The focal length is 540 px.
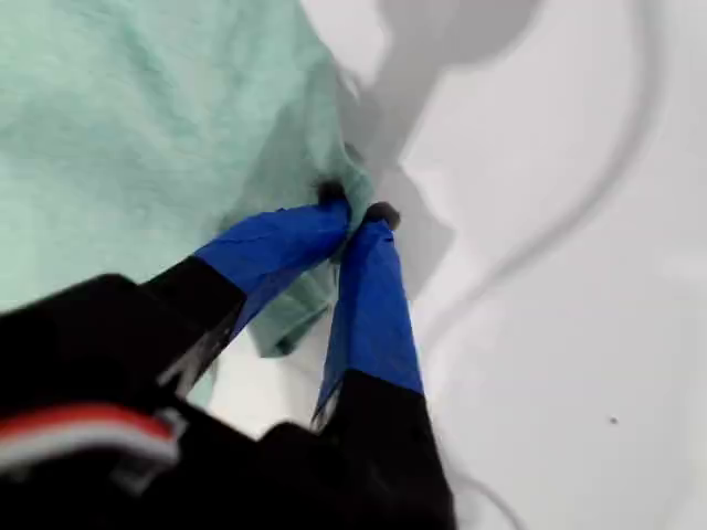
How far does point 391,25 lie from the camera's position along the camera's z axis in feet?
0.611

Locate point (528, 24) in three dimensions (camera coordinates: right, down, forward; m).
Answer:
(0.056, -0.076, 0.173)

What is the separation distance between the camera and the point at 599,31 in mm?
168

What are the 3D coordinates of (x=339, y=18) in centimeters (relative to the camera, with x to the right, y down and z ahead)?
(-0.4, -8.6, 19.0)

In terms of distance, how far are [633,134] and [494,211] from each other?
52 millimetres

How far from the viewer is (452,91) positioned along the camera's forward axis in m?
0.191

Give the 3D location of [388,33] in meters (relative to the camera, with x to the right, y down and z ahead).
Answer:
(0.013, -0.080, 0.187)

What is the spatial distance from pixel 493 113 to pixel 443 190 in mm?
33

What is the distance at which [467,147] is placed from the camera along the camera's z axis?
19.7cm

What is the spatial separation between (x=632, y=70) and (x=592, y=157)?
0.097 ft

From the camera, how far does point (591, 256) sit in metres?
0.203

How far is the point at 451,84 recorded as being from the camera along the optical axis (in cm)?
18.9

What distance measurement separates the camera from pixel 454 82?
18.9 centimetres

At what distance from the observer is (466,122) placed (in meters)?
0.193

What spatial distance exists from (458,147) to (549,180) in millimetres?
34

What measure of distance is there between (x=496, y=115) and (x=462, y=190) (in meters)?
0.030

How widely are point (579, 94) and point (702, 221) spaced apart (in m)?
0.060

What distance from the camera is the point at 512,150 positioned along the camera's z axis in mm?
194
